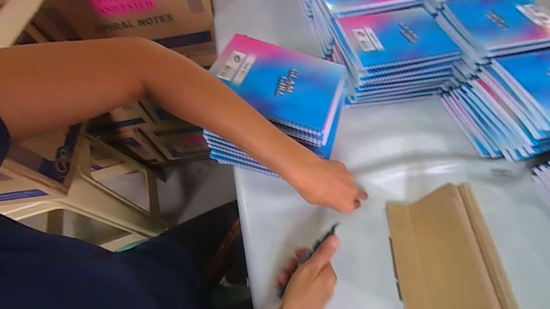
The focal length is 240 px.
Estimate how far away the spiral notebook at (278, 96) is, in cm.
37.2
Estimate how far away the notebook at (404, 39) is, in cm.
47.1
